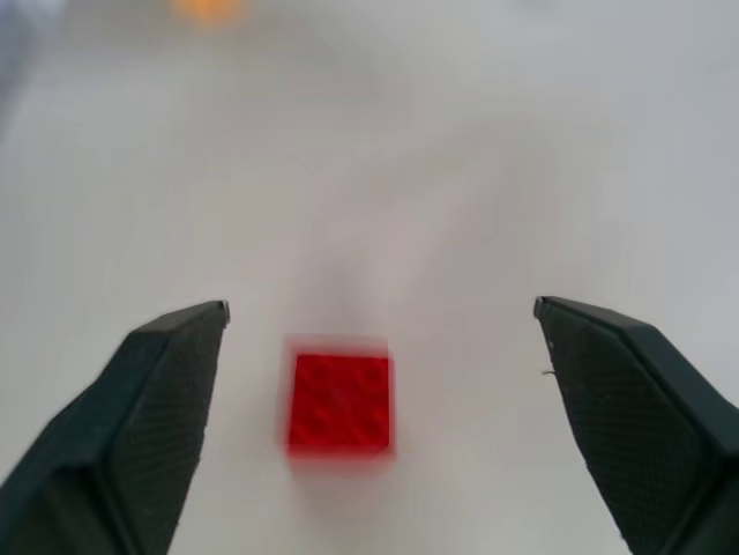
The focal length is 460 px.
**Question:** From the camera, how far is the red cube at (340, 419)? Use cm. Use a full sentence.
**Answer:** The red cube at (340, 419) sits 12.5 cm from the camera.

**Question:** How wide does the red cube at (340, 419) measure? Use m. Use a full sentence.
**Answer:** Width-wise, the red cube at (340, 419) comes in at 0.028 m.

